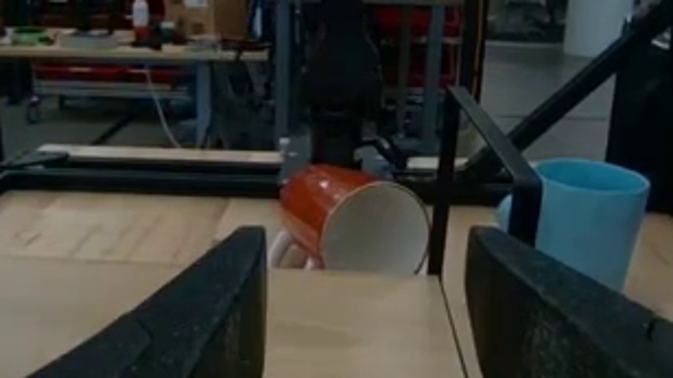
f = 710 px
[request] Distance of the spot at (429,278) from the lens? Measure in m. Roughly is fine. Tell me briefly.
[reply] The spot at (429,278) lies at roughly 0.50 meters from the camera.
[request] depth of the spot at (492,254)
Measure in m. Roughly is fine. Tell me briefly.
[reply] Looking through the camera, the spot at (492,254) is about 0.10 meters away.
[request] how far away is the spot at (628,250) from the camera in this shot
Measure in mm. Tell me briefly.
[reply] The distance from the camera to the spot at (628,250) is 566 millimeters.
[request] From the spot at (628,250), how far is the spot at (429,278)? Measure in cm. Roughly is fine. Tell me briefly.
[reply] Measured point to point, the spot at (628,250) and the spot at (429,278) are 18 centimeters apart.
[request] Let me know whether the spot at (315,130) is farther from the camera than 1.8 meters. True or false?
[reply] false
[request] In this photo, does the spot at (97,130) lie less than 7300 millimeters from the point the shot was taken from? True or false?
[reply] true
